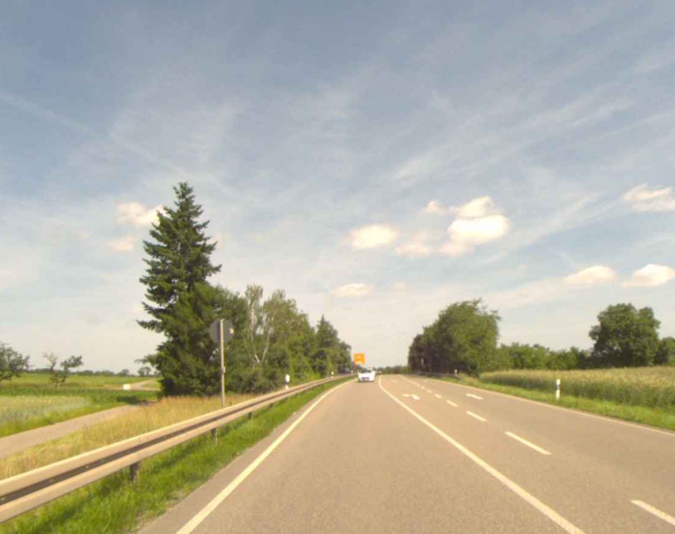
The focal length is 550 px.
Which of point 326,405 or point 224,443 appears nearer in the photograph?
point 224,443

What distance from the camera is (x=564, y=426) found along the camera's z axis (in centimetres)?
1391

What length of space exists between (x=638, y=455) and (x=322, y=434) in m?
7.03

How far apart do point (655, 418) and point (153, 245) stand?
47.7 metres

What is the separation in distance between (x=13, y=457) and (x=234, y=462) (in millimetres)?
15932

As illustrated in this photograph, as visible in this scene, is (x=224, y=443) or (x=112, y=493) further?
(x=224, y=443)

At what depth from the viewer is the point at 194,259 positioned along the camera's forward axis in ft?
183

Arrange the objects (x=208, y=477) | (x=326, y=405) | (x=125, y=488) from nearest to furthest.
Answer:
(x=125, y=488) < (x=208, y=477) < (x=326, y=405)

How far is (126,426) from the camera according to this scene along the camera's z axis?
2201 cm

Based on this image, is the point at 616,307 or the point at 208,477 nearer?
the point at 208,477

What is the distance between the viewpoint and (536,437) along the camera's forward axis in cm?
1190

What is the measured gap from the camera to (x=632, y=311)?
6607 centimetres

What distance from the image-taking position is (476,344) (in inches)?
2826

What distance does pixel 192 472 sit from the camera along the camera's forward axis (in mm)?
8105

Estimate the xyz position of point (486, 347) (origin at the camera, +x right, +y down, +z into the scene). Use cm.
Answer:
(1928, 1038, 6996)

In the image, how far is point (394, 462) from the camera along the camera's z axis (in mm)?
9061

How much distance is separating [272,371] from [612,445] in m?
40.1

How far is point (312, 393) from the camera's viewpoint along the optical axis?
3070 cm

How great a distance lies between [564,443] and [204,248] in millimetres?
48711

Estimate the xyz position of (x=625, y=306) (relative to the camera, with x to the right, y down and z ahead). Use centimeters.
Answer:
(3547, 479, 6666)

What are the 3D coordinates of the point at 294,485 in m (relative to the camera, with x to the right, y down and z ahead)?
(-0.62, 3.10, 7.54)

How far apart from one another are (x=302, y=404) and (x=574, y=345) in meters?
57.2

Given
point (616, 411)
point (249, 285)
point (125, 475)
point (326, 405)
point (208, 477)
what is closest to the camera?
point (125, 475)
